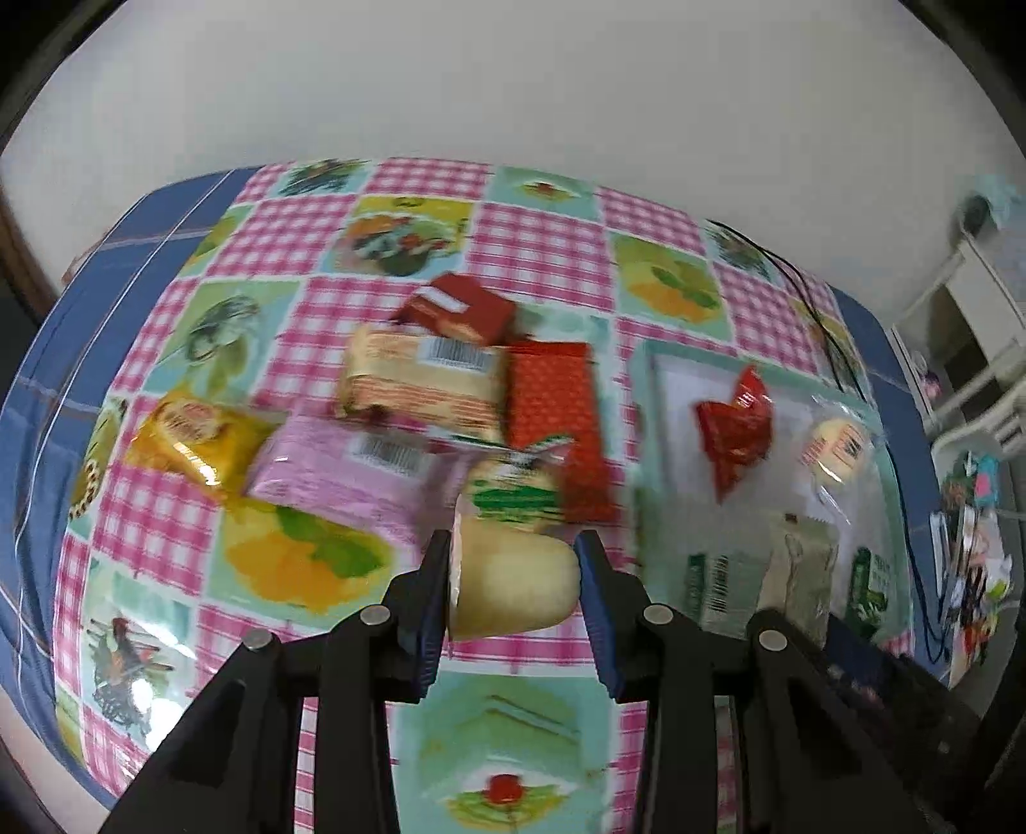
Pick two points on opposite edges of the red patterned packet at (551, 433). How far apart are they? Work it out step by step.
True span ≈ 5.7 cm
Endpoints: (508, 441), (599, 426)
Apparent span = sqrt((599 - 508)^2 + (441 - 426)^2) = 92 px
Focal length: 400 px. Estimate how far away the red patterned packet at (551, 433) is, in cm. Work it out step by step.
Distance = focal length * true span / apparent span = 400 * 5.7 / 92 = 24.8 cm
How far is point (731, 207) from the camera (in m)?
0.377
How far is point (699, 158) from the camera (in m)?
0.331
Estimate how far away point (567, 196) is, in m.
0.356
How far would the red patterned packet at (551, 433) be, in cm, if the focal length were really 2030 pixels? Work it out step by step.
Distance = focal length * true span / apparent span = 2030 * 5.7 / 92 = 125.8 cm
